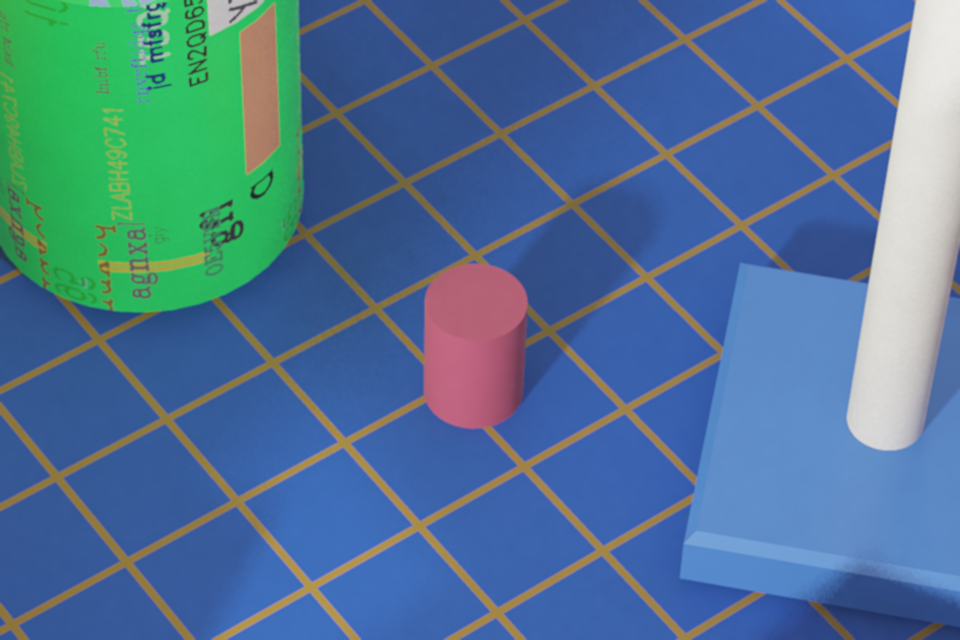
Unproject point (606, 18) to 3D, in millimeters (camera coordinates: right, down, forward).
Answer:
(28, -68, 735)

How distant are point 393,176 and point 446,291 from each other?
6.4cm

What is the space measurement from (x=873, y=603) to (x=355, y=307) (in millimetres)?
127

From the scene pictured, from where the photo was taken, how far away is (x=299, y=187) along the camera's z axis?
2.229 feet

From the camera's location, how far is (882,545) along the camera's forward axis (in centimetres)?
62.0

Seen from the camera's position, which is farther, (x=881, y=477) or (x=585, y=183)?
(x=585, y=183)

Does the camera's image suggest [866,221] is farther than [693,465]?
Yes

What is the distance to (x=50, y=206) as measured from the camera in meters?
0.649

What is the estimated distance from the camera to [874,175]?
70.5cm

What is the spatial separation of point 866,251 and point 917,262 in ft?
0.313

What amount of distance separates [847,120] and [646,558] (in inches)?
5.09

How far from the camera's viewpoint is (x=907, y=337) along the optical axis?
0.611 meters

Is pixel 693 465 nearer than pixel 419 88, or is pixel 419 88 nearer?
pixel 693 465

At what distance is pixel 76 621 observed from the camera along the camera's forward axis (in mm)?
623

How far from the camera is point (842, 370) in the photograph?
2.129ft

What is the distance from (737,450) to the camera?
2.083 ft

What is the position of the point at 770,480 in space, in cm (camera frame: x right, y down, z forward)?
(5.6, 3.1, 63.0)
